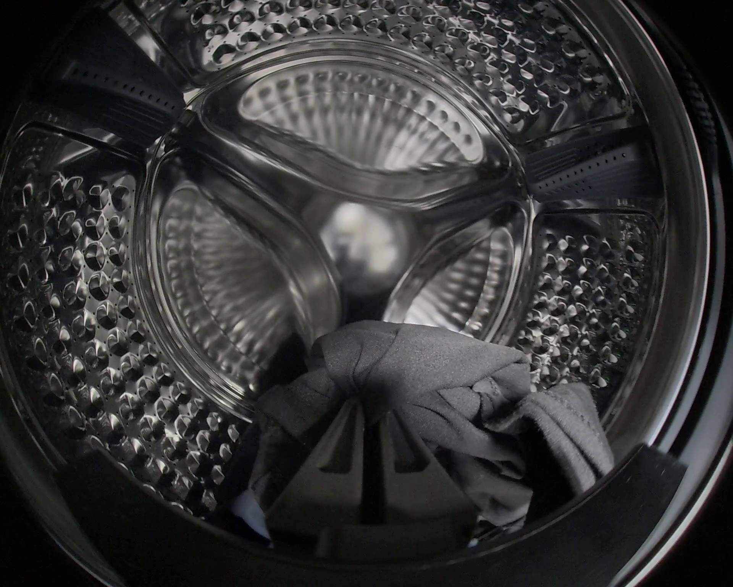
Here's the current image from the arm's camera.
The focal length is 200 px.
How far is pixel (x=317, y=122) from me, looking through this camera?
around 15.1 centimetres
Between pixel (x=319, y=295) and pixel (x=243, y=330), what's the distance?
around 9.9 centimetres
Pixel (x=243, y=330) — depth?
around 19.3 centimetres
What's the camera depth reading for pixel (x=318, y=291)?
around 17.8 centimetres
What distance is there between pixel (x=288, y=144) and pixel (x=200, y=213)?
around 11.0 centimetres
Quick check: how far is pixel (x=317, y=122) from pixel (x=318, y=291)?
around 16.4 centimetres
